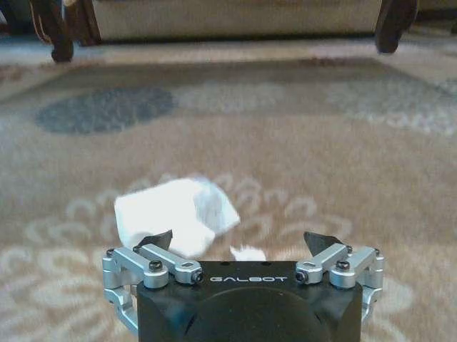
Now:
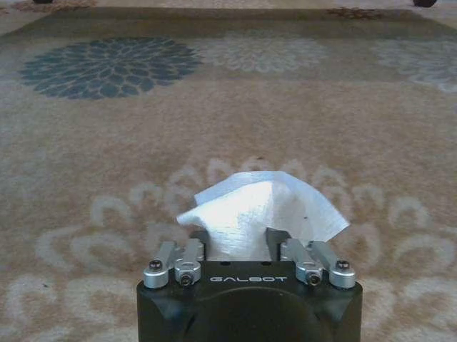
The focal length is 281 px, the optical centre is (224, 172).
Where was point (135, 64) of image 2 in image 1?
[124, 108]
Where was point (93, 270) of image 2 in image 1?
[61, 244]
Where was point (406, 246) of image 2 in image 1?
[290, 228]
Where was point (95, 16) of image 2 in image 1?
[101, 71]
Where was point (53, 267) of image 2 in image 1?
[34, 242]
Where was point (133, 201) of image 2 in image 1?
[98, 202]
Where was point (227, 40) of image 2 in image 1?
[204, 87]
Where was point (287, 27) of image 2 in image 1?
[259, 75]
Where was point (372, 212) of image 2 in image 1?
[274, 208]
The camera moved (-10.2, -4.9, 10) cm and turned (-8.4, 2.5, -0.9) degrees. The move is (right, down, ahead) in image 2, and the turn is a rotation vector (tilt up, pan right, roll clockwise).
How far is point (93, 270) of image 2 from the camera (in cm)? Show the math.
Same point in image 1: (61, 244)
Lens distortion: small
With the camera's turn undone = (61, 244) rotated by (8.4, -2.5, 0.9) degrees = (48, 200)
Shift in y = 200 - 270 = -70 px
Pixels from centre = 200 - 172 = 28 px
Depth = (focal length * move down - pixels from centre * move ahead) / shift = (281 * (-4.9) - 28 * 10) / (-70) = (-1376.9 - 280) / (-70) = -1656.9 / (-70) = 23.7 cm
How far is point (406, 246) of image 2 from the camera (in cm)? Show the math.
Same point in image 1: (290, 228)
Lens distortion: small
With the camera's turn undone = (290, 228) rotated by (8.4, -2.5, 0.9) degrees = (276, 187)
Shift in x = 276 - 406 = -130 px
Pixels from centre = 276 - 224 = 52 px
Depth = (focal length * move right - pixels from centre * move ahead) / shift = (281 * (-10.2) - 52 * 10) / (-130) = (-2866.2 - 520) / (-130) = -3386.2 / (-130) = 26.0 cm
